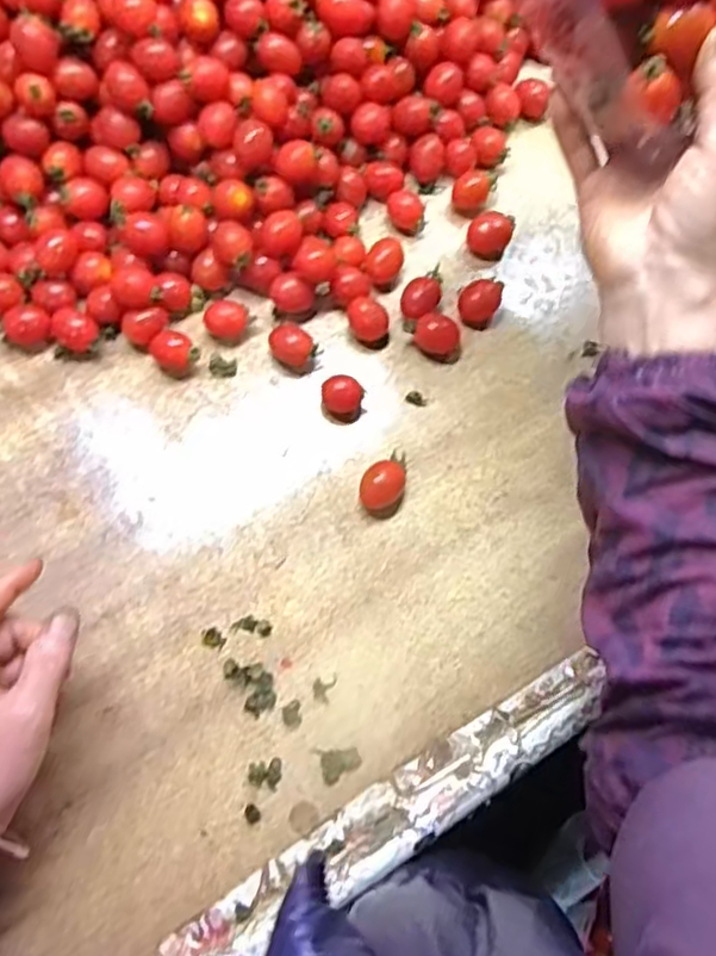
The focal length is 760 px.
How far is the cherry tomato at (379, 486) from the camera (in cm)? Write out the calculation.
Edges: (382, 459), (382, 516)
True span: about 3.9 cm
Span in the image = 516 - 459 = 57 px
Distance = focal length * true span / span in the image = 760 * 3.9 / 57 = 52.0 cm
